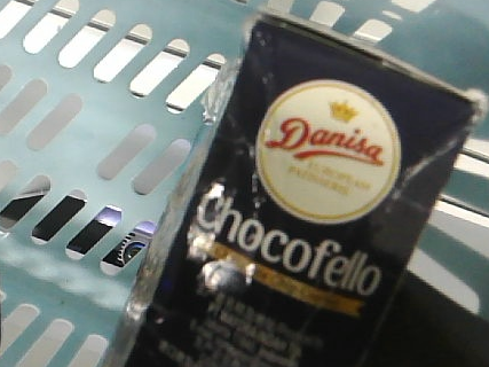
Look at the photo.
fingertip-to-cookies located at [299, 243] displacement: 2.0 cm right; 2.5 cm up; 2.0 cm back
